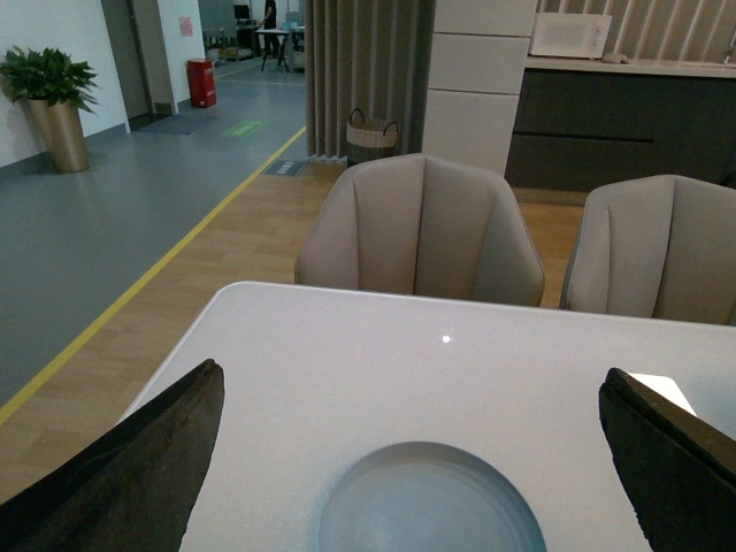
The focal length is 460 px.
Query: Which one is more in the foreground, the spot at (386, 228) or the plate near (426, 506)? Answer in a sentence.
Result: I'd say the plate near (426, 506).
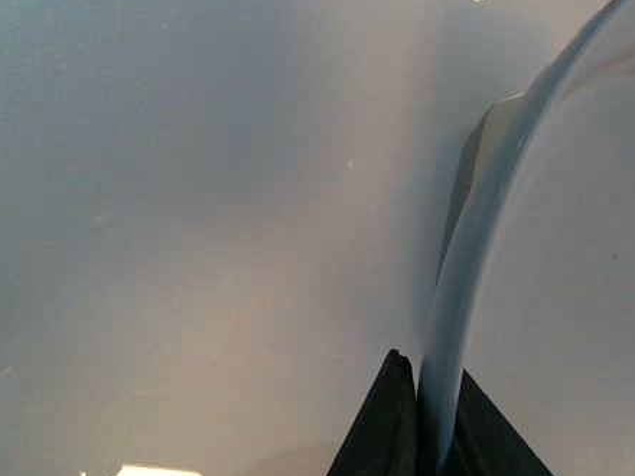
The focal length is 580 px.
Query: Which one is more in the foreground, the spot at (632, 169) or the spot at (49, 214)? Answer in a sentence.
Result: I'd say the spot at (632, 169).
